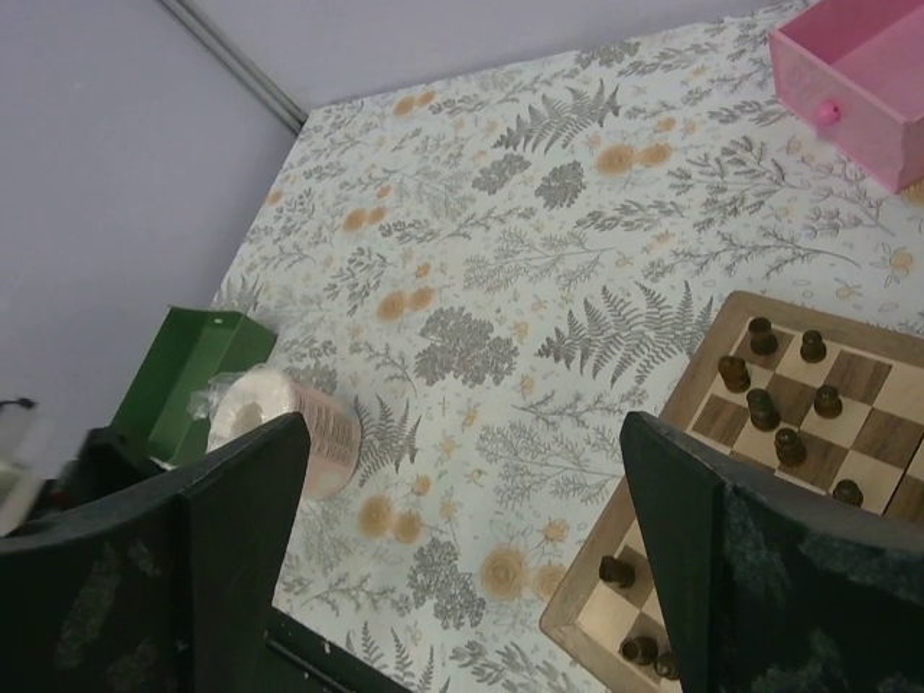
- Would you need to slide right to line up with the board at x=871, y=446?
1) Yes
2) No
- 1)
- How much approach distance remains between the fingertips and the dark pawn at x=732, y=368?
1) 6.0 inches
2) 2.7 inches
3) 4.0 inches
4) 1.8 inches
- 1)
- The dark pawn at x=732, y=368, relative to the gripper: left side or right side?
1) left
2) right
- 2)
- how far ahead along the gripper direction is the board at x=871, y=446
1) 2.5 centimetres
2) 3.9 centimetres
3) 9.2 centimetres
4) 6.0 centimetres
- 3)
